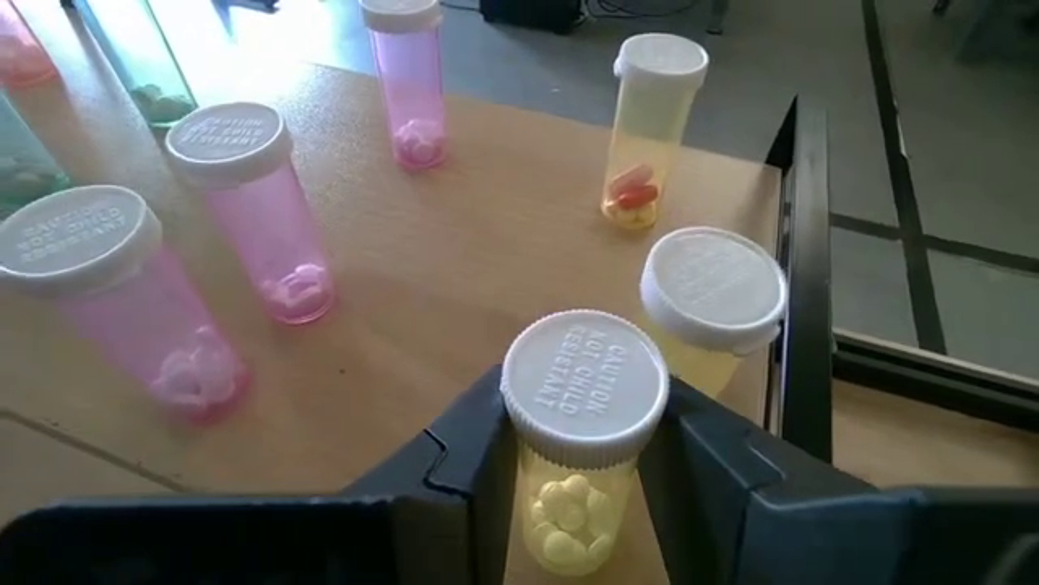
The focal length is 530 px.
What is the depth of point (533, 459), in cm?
8.4
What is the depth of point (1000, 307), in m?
1.524
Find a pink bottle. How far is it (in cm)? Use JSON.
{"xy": [88, 259], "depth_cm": 9.6}
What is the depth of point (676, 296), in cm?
9.5
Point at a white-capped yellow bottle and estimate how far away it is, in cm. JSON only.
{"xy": [661, 62], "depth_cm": 15.3}
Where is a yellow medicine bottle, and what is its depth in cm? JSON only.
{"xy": [582, 371], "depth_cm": 8.2}
